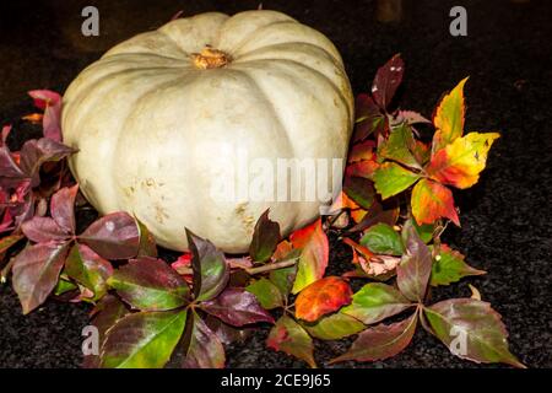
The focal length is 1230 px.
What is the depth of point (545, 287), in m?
1.087
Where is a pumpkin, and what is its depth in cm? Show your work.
Position in the image: (206, 123)
Edges: (71, 165), (346, 79)
Size in pixels = sqrt((346 - 71)^2 + (165 - 79)^2) = 288 px
Real size ≈ 25.4 cm
Distance from the camera = focal length * real size / size in pixels = 1230 * 25.4 / 288 = 108.5 cm
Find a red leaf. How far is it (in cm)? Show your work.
Position in the image: (382, 342)
Edges: (330, 362), (416, 323)
Size in pixels = sqrt((416 - 330)^2 + (362 - 323)^2) = 94 px
Real size ≈ 7.7 cm
Distance from the camera = focal length * real size / size in pixels = 1230 * 7.7 / 94 = 100.8 cm
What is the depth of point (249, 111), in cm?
105.1
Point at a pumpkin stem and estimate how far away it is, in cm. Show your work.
Position in the image: (210, 58)
Edges: (191, 59), (230, 58)
Size in pixels = sqrt((230 - 191)^2 + (59 - 58)^2) = 39 px
Real size ≈ 3.5 cm
Distance from the camera = focal length * real size / size in pixels = 1230 * 3.5 / 39 = 110.4 cm
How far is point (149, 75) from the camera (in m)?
1.117
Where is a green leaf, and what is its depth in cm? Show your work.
Position in the image: (471, 330)
Edges: (425, 307), (524, 366)
Size in pixels = sqrt((524 - 425)^2 + (366 - 307)^2) = 115 px
Real size ≈ 9.4 cm
Distance from the camera = focal length * real size / size in pixels = 1230 * 9.4 / 115 = 100.5 cm
